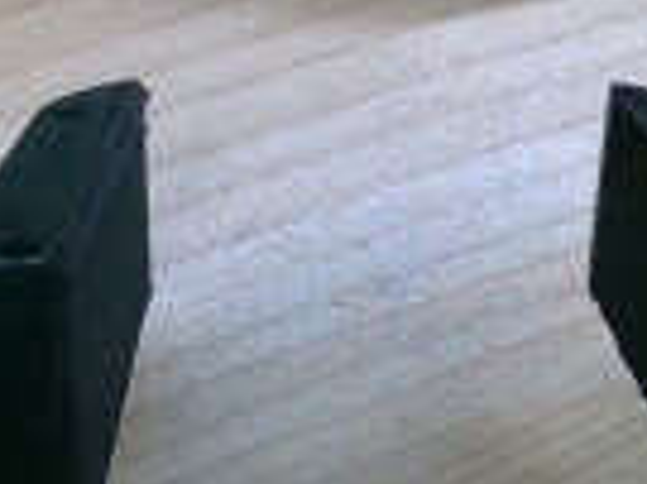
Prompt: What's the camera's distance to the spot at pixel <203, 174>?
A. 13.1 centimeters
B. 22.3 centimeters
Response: A. 13.1 centimeters

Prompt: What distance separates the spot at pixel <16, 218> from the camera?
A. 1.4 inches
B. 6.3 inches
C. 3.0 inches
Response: C. 3.0 inches

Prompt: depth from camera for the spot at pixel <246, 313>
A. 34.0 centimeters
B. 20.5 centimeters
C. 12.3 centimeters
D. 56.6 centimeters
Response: C. 12.3 centimeters

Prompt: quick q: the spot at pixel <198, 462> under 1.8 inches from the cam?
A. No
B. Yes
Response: A. No

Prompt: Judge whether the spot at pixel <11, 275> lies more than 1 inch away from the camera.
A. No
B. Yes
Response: B. Yes

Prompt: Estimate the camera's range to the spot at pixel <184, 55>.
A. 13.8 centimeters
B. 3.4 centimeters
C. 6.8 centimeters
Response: A. 13.8 centimeters

